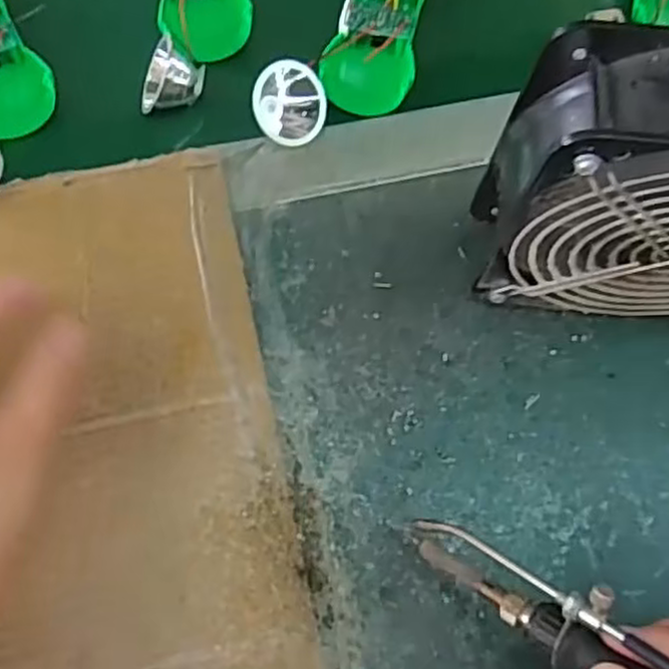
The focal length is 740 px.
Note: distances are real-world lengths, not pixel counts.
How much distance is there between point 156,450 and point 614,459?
218 mm

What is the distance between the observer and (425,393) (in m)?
0.368

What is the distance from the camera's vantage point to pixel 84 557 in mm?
331

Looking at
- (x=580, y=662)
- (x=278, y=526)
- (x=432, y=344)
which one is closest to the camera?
(x=580, y=662)

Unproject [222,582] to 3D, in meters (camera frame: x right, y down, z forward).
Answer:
(-0.050, 0.110, 0.333)

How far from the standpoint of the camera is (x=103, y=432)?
13.62 inches

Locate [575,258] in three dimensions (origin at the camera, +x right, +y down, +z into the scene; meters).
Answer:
(0.104, -0.033, 0.323)

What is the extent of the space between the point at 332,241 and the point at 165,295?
0.089 metres

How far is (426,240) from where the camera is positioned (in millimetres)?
392

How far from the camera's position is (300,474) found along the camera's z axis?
35.0cm

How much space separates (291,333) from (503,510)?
0.431ft

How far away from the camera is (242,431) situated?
1.162 ft

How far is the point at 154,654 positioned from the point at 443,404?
0.172m

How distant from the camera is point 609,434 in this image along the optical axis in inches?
14.36

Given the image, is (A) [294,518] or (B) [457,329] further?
(B) [457,329]

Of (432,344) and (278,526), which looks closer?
(278,526)

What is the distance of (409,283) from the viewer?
383mm

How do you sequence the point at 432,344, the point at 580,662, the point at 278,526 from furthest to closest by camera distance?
1. the point at 432,344
2. the point at 278,526
3. the point at 580,662

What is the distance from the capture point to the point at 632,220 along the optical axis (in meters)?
0.289

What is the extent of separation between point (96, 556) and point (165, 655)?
52 millimetres

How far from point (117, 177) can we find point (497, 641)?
28.9cm

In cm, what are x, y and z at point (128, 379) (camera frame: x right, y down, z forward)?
(-9.9, 2.2, 35.7)
